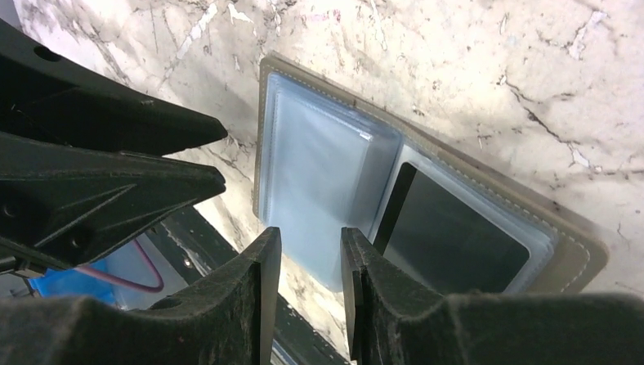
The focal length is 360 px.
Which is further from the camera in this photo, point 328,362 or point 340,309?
point 328,362

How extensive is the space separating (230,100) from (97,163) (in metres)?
0.09

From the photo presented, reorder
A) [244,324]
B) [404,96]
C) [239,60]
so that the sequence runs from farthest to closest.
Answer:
[239,60] → [404,96] → [244,324]

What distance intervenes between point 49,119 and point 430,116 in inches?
6.61

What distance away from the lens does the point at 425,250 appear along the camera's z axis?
0.449 feet

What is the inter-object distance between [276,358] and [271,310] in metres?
0.21

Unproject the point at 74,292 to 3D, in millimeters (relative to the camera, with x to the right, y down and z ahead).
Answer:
(-495, 220, 705)

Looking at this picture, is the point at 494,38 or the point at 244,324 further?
the point at 494,38

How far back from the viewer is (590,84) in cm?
9.5

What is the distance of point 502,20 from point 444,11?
0.02 meters

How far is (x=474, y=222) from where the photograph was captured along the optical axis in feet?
0.39

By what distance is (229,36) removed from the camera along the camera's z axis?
0.641 ft

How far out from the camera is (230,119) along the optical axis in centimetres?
22.4

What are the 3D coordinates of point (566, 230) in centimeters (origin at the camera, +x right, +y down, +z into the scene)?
(7.7, 1.5, 10.9)

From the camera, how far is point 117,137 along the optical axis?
0.579 ft

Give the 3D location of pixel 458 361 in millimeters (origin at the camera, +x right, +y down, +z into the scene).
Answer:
(13, 17, 33)

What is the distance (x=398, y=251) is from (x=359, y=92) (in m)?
0.07

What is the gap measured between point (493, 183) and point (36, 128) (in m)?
0.20

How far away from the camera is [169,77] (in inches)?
10.22

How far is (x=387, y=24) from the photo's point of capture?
13.0cm

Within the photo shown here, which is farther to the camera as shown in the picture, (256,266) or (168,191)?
(168,191)

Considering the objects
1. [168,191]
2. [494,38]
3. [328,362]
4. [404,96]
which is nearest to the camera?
[494,38]

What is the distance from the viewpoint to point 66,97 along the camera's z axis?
0.16 meters
